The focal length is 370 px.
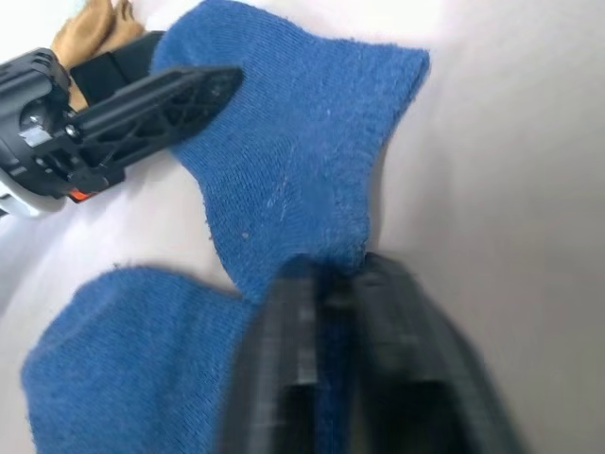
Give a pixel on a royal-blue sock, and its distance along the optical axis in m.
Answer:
(292, 161), 0.115 m

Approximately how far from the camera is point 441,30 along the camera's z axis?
0.118 m

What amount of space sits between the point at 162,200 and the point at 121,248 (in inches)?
1.20

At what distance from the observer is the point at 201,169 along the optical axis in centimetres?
13.9

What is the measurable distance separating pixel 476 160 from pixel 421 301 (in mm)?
48

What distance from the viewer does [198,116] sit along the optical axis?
145 millimetres

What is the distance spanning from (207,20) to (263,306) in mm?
137

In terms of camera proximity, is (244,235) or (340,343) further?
(244,235)

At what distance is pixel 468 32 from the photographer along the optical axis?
113mm

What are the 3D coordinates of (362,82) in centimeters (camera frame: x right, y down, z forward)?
(1.9, -4.3, 11.0)

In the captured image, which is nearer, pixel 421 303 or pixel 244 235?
pixel 421 303

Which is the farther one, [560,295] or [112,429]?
[112,429]

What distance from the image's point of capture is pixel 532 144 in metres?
0.092

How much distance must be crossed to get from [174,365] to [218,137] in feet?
0.268

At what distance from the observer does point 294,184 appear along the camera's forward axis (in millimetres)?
111

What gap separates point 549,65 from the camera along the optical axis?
0.097m

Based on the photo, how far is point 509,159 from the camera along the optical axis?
0.093 metres

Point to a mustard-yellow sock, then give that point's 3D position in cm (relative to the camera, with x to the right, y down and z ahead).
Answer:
(95,27), at (-14.8, -14.6, 27.1)

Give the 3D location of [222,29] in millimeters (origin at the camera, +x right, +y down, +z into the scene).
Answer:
(-31, -82, 154)
